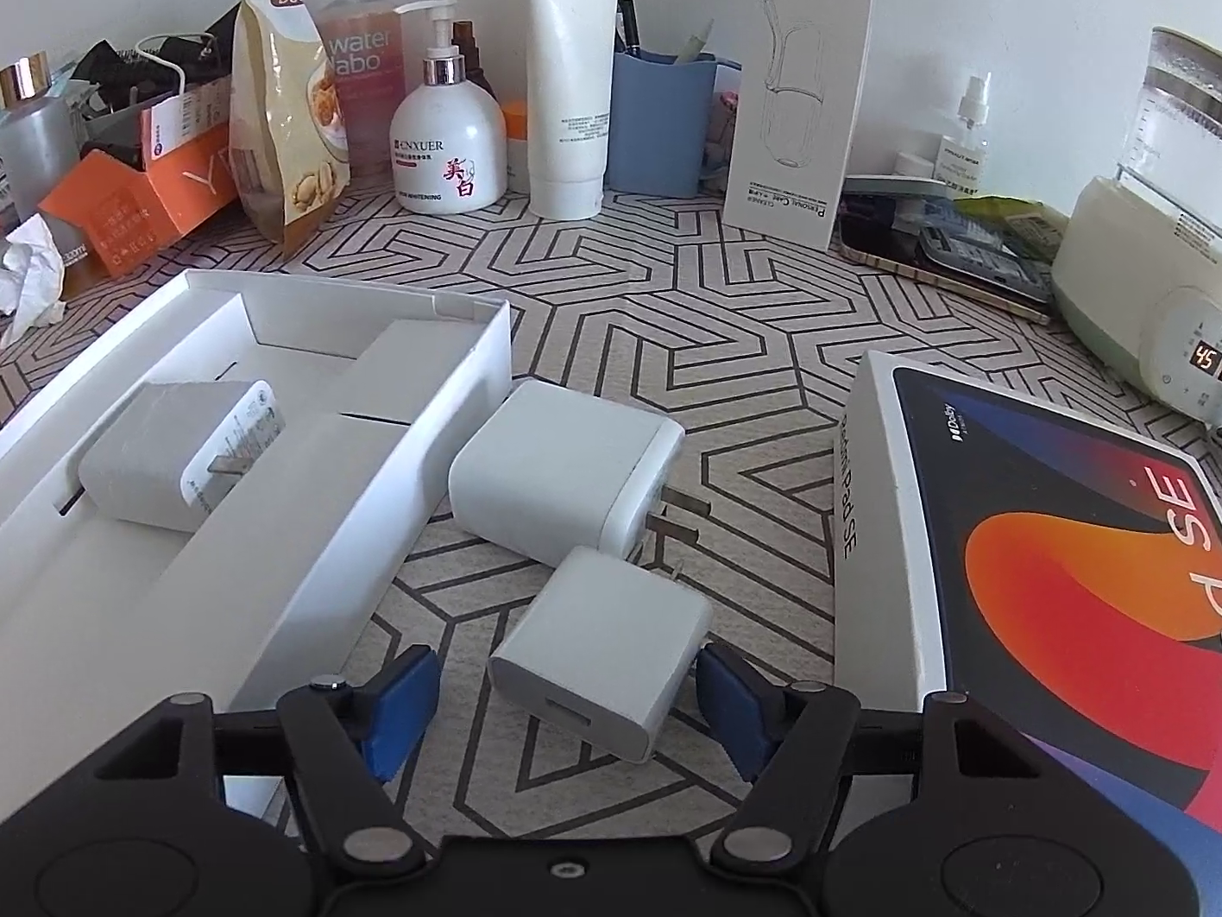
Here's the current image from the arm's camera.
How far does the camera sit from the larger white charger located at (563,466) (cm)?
18.3 centimetres.

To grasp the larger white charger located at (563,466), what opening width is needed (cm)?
5.8 centimetres.

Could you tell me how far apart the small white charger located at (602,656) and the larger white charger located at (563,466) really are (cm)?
6.2 centimetres.

